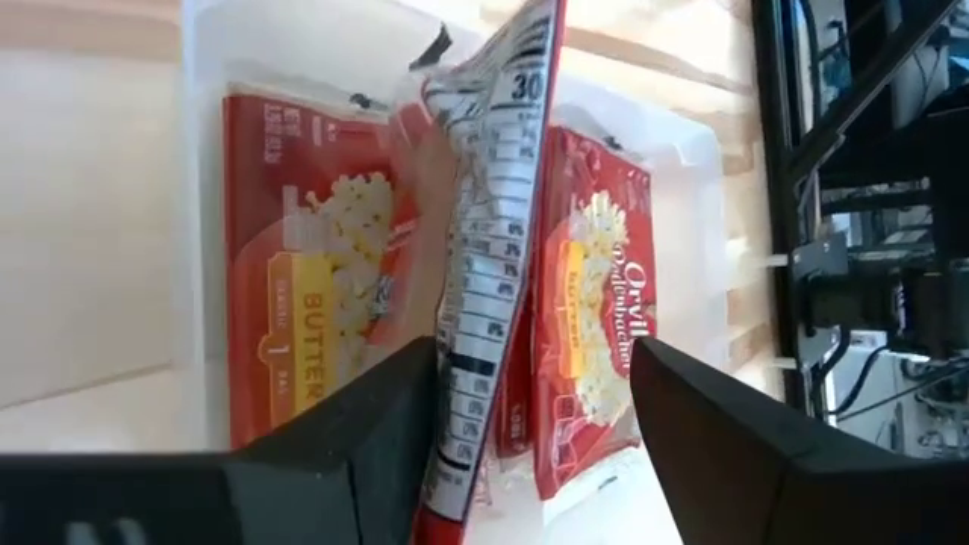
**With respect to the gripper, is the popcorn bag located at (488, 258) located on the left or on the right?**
left

